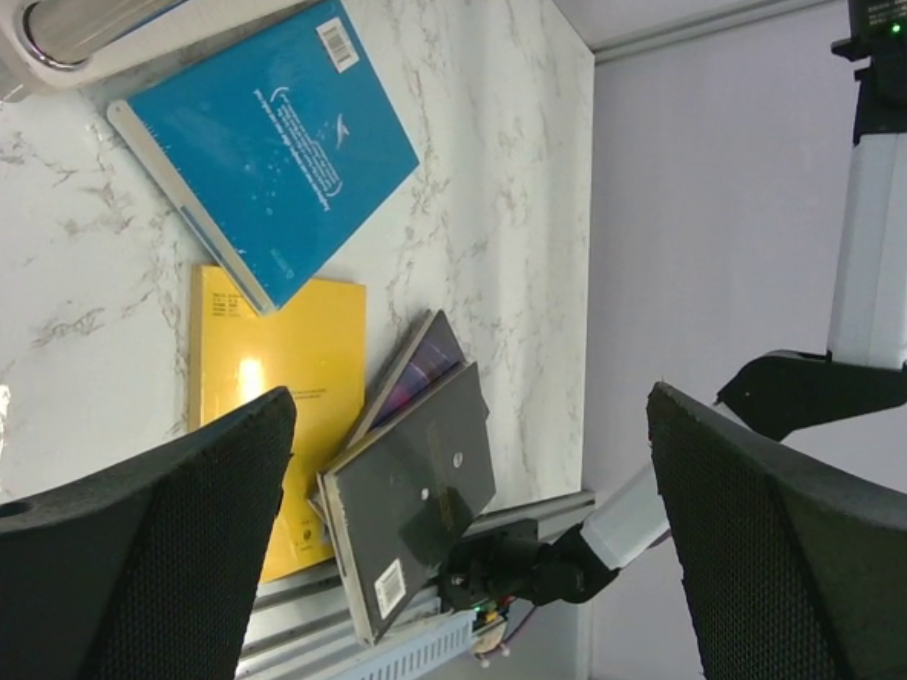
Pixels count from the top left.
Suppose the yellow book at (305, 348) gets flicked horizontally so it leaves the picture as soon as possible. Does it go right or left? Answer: left
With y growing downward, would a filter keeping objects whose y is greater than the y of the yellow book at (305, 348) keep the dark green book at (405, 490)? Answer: yes
